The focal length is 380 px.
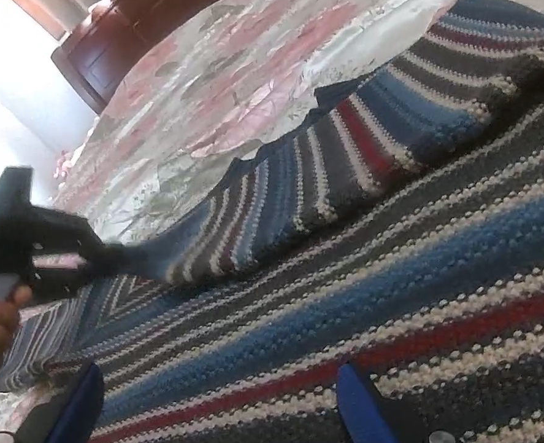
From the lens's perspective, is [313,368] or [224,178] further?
[224,178]

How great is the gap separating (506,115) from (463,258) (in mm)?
82

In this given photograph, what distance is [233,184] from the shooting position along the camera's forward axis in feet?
1.265

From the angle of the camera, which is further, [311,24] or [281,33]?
[281,33]

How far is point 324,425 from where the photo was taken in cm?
12.0

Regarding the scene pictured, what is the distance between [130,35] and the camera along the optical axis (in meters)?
1.613

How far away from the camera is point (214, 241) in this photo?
29.9cm

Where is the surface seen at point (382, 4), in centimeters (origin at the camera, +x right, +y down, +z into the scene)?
(15.5, -29.0, 43.0)

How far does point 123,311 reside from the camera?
0.350 metres

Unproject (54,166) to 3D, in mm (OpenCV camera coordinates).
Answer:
(-1305, -367, 2006)

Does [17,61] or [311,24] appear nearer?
[311,24]

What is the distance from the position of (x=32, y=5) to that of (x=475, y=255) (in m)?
2.228

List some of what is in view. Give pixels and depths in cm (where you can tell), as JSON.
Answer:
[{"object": "striped sweater", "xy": [434, 338], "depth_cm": 11.7}, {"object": "bed", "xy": [281, 31]}]

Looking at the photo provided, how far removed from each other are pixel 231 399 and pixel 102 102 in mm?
1958

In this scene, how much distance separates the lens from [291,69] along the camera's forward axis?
20.15 inches

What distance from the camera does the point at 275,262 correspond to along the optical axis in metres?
0.233

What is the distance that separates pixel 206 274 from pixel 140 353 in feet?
0.273

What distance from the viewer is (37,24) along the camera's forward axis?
62.56 inches
